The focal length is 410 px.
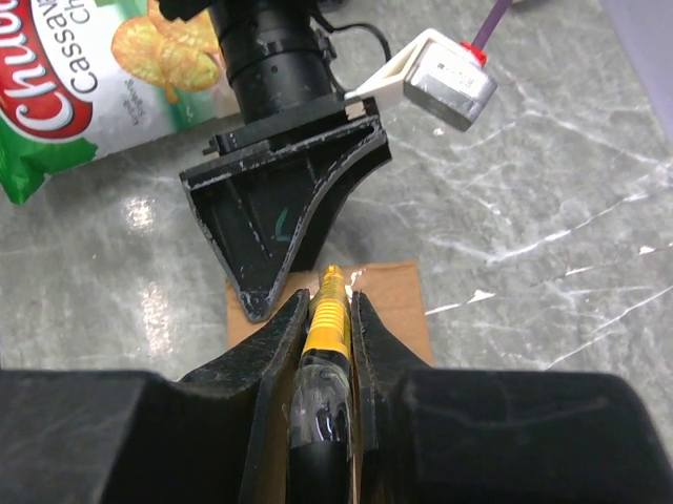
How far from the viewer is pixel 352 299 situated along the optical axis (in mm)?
134

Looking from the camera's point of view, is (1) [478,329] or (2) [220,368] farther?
(1) [478,329]

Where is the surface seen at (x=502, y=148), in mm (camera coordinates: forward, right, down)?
(444, 170, -109)

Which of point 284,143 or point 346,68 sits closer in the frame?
point 284,143

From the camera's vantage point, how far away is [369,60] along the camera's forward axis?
452 millimetres

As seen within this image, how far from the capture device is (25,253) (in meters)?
0.357

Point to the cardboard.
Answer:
(389, 306)

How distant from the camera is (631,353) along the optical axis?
1.321 feet

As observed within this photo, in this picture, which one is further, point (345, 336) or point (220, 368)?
point (345, 336)

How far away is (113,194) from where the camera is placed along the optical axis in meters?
0.379

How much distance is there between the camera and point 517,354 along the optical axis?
1.274 ft

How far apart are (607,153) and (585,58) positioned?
12.6cm

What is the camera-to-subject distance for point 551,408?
0.105ft

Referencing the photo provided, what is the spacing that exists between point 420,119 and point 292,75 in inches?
9.73

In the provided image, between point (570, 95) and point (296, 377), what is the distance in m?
0.512

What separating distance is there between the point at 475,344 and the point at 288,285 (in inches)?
8.77

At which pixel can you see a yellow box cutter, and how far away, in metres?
(327, 326), 0.113 metres

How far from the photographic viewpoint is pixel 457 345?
15.08 inches

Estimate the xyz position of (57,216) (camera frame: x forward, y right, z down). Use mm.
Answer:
(368, -258, -30)
